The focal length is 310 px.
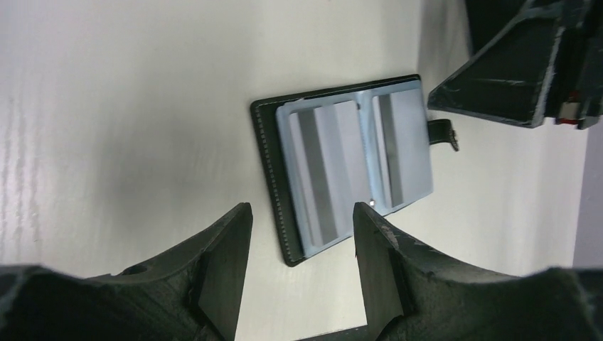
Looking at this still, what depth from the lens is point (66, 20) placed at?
0.126m

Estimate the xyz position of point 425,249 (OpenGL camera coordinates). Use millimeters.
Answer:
(35, -23, -91)

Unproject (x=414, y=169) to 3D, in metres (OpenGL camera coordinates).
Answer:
(0.088, 0.002, -0.252)

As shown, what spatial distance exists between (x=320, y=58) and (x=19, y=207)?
0.172 m

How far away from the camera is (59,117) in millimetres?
127

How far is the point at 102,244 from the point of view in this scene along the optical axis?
138mm

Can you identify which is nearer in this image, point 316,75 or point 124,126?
point 124,126

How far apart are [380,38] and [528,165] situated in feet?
1.030

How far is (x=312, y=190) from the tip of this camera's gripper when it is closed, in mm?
44

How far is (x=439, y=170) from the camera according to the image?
289mm

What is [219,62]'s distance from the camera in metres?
0.164

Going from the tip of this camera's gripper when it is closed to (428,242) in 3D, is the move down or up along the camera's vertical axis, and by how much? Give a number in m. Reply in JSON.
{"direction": "down", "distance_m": 0.048}

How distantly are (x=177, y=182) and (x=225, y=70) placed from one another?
0.065 m

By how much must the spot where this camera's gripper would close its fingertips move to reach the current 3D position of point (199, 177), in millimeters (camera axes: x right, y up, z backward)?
(-54, 15, -12)

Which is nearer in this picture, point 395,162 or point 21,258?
point 21,258

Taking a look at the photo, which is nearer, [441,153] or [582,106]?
[582,106]

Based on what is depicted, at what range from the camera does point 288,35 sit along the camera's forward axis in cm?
18.7

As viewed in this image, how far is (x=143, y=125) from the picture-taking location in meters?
0.145

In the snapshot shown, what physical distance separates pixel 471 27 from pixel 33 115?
0.347 m

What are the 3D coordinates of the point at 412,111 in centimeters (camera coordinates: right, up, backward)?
(8.5, 4.8, -24.5)

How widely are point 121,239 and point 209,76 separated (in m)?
0.091

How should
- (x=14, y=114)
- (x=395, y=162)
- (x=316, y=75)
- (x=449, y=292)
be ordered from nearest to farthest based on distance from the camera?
(x=449, y=292) → (x=14, y=114) → (x=316, y=75) → (x=395, y=162)

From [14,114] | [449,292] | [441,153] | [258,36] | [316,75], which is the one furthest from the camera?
[441,153]

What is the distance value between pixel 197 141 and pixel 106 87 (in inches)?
1.81

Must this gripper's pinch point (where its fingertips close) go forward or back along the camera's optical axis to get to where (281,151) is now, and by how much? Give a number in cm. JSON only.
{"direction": "forward", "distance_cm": 3.1}

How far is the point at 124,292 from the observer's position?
0.146 ft

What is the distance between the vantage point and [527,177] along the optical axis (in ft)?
1.349
